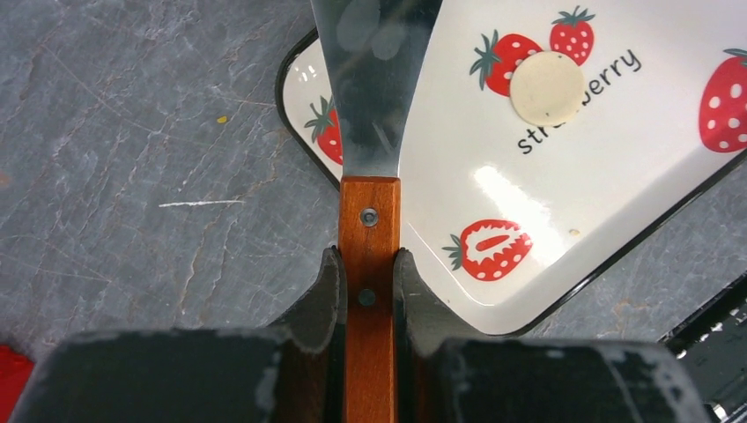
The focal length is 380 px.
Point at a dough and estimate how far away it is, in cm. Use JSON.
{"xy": [545, 90], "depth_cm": 27.9}
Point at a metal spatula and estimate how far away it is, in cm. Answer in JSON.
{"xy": [374, 31], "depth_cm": 11.5}
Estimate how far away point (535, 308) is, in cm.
27.9
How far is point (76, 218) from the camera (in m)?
0.304
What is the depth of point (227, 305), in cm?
30.2
